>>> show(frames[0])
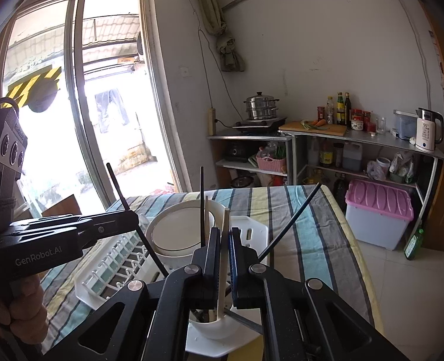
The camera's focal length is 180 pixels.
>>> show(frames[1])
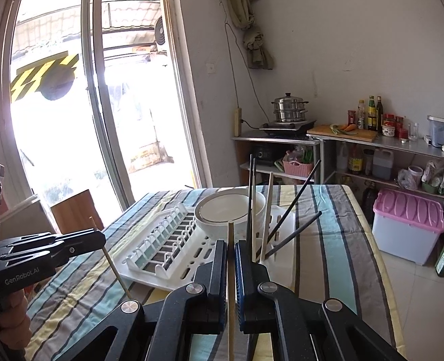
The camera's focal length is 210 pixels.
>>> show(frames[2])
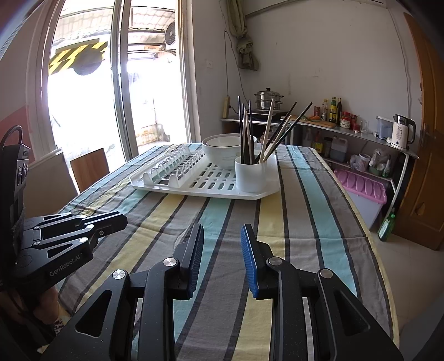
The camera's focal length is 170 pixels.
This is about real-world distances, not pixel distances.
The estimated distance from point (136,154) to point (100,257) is one hundred twenty-three centimetres.
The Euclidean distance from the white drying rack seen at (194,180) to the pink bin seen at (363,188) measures one hundred thirty-one centimetres.
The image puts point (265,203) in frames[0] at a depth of forty-six centimetres.
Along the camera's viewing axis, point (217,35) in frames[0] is one hundred thirty-four centimetres out.
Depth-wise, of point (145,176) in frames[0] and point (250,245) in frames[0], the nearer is point (250,245) in frames[0].
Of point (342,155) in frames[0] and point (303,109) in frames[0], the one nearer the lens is point (342,155) in frames[0].
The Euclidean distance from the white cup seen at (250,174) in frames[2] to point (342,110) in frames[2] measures one hundred fifty-five centimetres.
